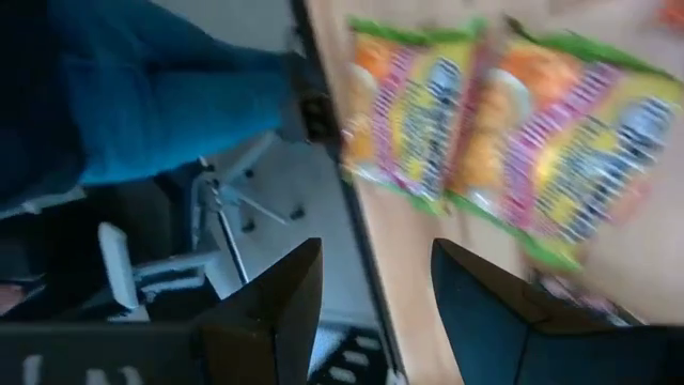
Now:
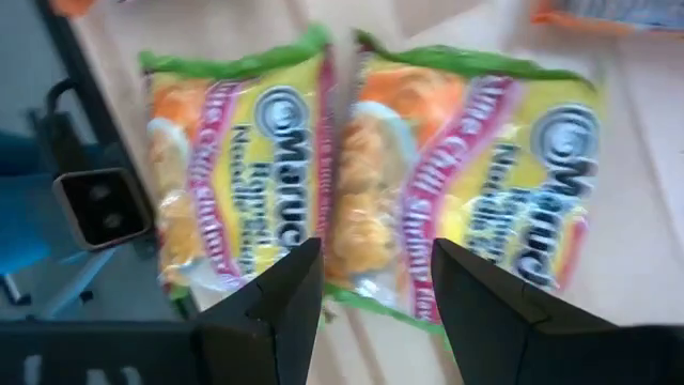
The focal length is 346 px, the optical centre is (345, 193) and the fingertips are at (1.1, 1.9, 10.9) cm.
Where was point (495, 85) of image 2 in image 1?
[601, 70]
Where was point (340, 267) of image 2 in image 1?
[461, 181]
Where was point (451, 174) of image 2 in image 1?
[551, 133]
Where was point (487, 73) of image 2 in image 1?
[599, 60]
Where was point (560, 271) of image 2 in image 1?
[620, 213]
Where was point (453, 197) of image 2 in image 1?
[548, 149]
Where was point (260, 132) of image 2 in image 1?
[426, 86]
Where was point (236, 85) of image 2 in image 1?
[414, 51]
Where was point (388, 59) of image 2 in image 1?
[528, 40]
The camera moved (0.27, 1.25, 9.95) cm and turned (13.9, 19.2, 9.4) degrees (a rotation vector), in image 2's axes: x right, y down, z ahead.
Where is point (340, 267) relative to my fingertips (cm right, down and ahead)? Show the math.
In image 1: (461, 181)
Lens distortion: small
Corrected for the turn = (461, 181) rotated by (-13.9, -19.2, -9.4) degrees = (345, 256)
Shift in y = 256 - 267 = -11 px
Pixels from centre = 256 - 193 = 63 px
Depth = (focal length × move down - pixels from centre × move ahead) / shift = (346 × 1.25 - 63 × 9.95) / (-11) = (432.5 - 626.85) / (-11) = -194.35 / (-11) = 17.7 cm
Right of the camera = (x - centre x) × depth / focal length = (340 - 345) × 17.7 / 346 = -0.3 cm
Down from the camera = (y - centre y) × depth / focal length = (267 - 193) × 17.7 / 346 = 3.8 cm
From the fingertips = (right, down, depth) - fingertips = (-0.3, 3.8, 17.7) - (1.1, 1.9, 10.9) = (-1.4, 1.9, 6.8) cm
Between the fingers? no
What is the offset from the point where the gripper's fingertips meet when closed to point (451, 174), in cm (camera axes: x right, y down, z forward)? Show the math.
In image 1: (551, 133)
Lens distortion: too large to triangulate
Depth by eye ≈ 14.2 cm
Right of the camera = (x - centre x) × depth / focal length = (451 - 345) × 14.2 / 346 = 4.4 cm
Down from the camera = (y - centre y) × depth / focal length = (174 - 193) × 14.2 / 346 = -0.8 cm
From the fingertips = (right, down, depth) - fingertips = (4.4, -0.8, 14.2) - (1.1, 1.9, 10.9) = (3.3, -2.7, 3.3) cm
Between the fingers? no
